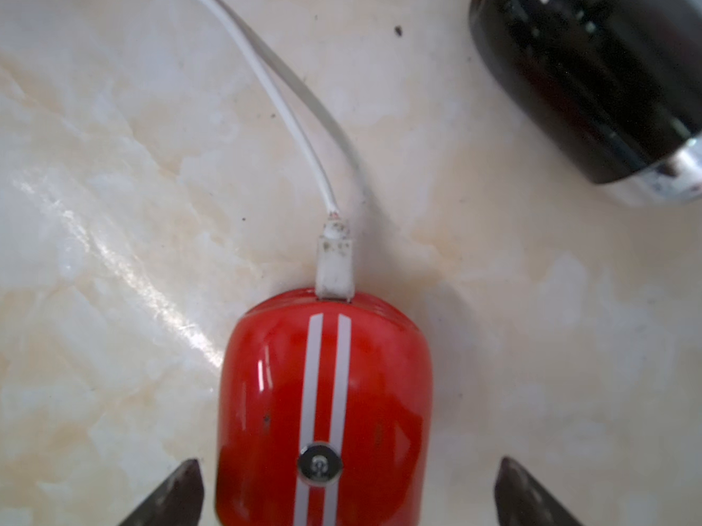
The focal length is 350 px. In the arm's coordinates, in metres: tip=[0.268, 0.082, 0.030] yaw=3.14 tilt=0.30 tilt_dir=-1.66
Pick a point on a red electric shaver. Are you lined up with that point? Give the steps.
Red electric shaver: at (324, 418)
Going straight down, the gripper lands at: (350, 485)
Gap right in the image ≈ -0.006 m
Gap up in the image ≈ 0.025 m
Image right, in the arm's axes = (cos(yaw), sin(yaw)) = (cos(3.14), sin(3.14)) = (-1.000, 0.002)
Image up, in the arm's axes = (-sin(yaw), cos(yaw)) = (-0.002, -1.000)
Move = gap right × image right + gap up × image up = -0.006 × (-1.000, 0.002) + 0.025 × (-0.002, -1.000) = (0.006, -0.025) m
New position = tip + move = (0.268, 0.082) + (0.006, -0.025) = (0.274, 0.057) m
Distance to move = √(0.006² + (-0.025)²) = 0.026 m
Lined up (within 0.02 m)? 0.026 ≥ 0.02, so no
